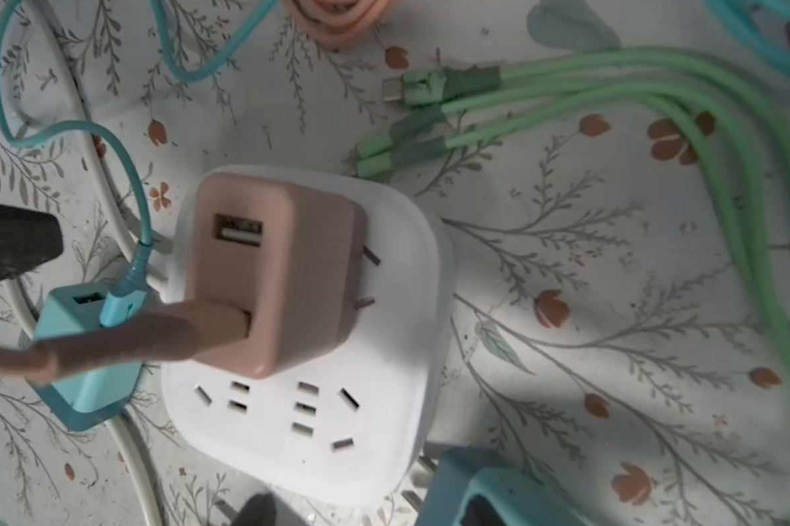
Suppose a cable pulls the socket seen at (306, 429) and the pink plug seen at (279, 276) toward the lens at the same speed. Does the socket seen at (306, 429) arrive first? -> no
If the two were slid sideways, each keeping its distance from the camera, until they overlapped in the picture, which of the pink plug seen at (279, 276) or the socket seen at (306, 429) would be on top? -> the pink plug
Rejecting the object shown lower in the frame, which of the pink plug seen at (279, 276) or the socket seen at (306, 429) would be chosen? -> the pink plug
